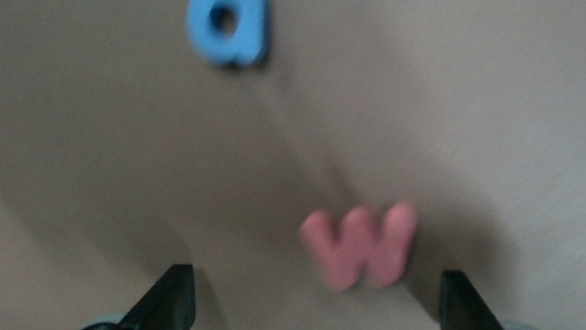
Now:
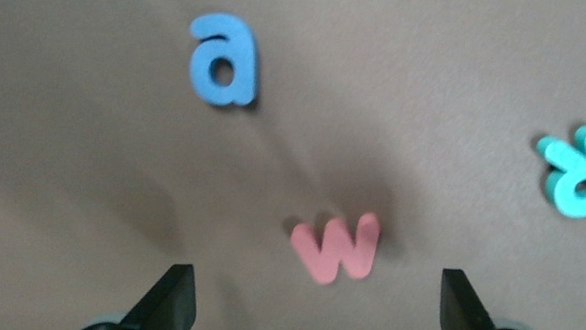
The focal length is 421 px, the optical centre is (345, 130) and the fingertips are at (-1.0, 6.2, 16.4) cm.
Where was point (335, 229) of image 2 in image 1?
[358, 221]
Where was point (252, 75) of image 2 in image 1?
[261, 21]
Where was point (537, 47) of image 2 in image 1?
out of view
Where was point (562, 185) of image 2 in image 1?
out of view
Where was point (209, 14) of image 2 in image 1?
out of view
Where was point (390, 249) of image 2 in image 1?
[428, 251]
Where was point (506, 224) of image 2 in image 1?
[581, 229]
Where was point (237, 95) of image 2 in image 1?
[241, 48]
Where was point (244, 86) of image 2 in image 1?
[251, 35]
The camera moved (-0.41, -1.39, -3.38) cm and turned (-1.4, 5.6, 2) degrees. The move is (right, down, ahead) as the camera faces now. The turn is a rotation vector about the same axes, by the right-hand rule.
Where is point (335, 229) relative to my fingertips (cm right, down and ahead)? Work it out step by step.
Match in image 1: (358, 221)
Lens distortion: small
With the camera's turn undone = (358, 221) rotated by (1.4, -5.6, -2) degrees = (320, 211)
Shift in y = 211 − 229 = -18 px
Pixels from centre = 211 − 130 = 81 px
Depth = (focal length × move down − pixels from centre × move ahead) ÷ shift = (421 × (-1.39) − 81 × (-3.38)) ÷ (-18) = (-585.19 − (-273.78)) ÷ (-18) = -311.41 ÷ (-18) = 17.3 cm
Right of the camera = (x − centre x) × depth ÷ focal length = (335 − 345) × 17.3 ÷ 421 = -0.4 cm
Down from the camera = (y − centre y) × depth ÷ focal length = (229 − 130) × 17.3 ÷ 421 = 4.1 cm
From the fingertips = (right, down, depth) − fingertips = (-0.4, 4.1, 17.3) − (-1.0, 6.2, 16.4) = (0.6, -2.1, 0.9) cm
Would the fingertips close on that exact spot? no
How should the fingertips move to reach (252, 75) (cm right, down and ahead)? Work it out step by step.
Match in image 1: (261, 21)
Lens distortion: small
With the camera's turn undone = (261, 21) rotated by (1.4, -5.6, -2) degrees = (212, 11)
Shift in y = 11 − 75 = -64 px
Pixels from centre = 11 − 130 = -119 px
Depth = (focal length × move down − pixels from centre × move ahead) ÷ shift = (421 × (-1.39) − (-119) × (-3.38)) ÷ (-64) = (-585.19 − 402.22) ÷ (-64) = -987.41 ÷ (-64) = 15.4 cm
Right of the camera = (x − centre x) × depth ÷ focal length = (252 − 345) × 15.4 ÷ 421 = -3.4 cm
Down from the camera = (y − centre y) × depth ÷ focal length = (75 − 130) × 15.4 ÷ 421 = -2.0 cm
From the fingertips = (right, down, depth) − fingertips = (-3.4, -2.0, 15.4) − (-1.0, 6.2, 16.4) = (-2.4, -8.2, -1.0) cm
Would the fingertips close on that exact spot? no
